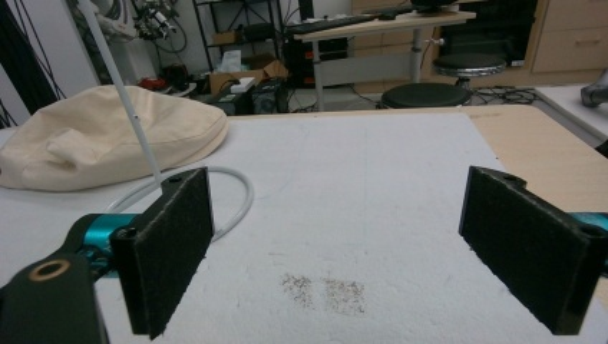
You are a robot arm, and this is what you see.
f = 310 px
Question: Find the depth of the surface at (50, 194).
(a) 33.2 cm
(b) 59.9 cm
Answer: a

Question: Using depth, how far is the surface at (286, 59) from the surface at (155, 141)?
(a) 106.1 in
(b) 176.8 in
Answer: a

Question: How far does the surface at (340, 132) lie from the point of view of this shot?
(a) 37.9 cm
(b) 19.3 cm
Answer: a

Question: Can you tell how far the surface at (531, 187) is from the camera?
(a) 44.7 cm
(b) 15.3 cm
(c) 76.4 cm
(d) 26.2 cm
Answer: d

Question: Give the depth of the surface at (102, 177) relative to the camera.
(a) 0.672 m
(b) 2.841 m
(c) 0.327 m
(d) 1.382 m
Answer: c

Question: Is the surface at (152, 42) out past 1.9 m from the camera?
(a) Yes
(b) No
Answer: a

